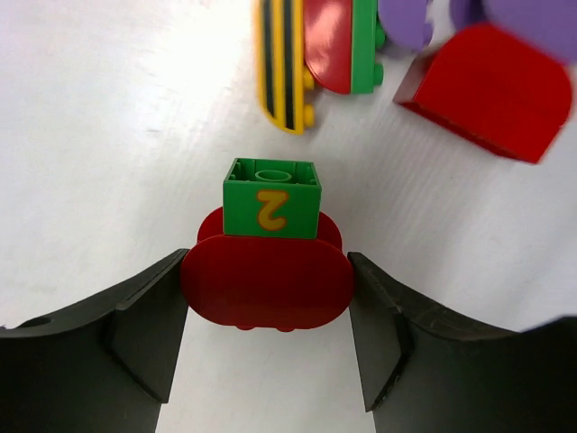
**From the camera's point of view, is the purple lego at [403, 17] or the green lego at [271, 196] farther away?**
The purple lego

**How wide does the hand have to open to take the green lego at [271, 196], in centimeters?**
3.1 cm

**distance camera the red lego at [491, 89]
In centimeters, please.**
14.4 cm

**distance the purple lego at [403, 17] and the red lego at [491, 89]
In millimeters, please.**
47 mm

